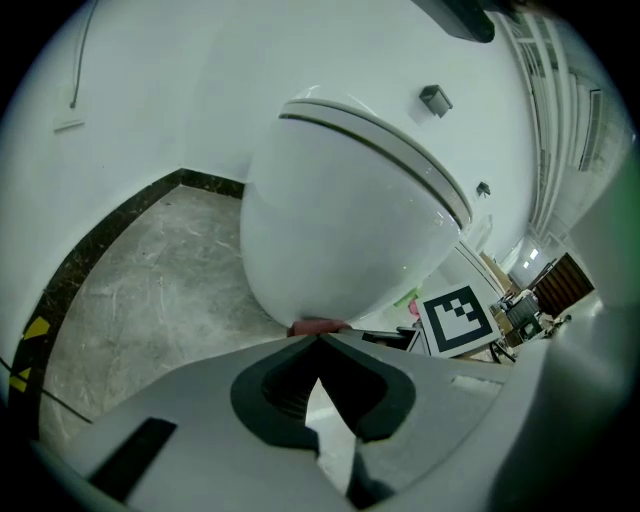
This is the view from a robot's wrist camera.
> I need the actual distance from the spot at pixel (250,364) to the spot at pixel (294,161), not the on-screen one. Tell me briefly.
I'd say 162mm.
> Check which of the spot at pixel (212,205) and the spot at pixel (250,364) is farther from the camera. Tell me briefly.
The spot at pixel (212,205) is further away.
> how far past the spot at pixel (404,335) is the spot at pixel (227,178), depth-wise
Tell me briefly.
The gap is 540mm.
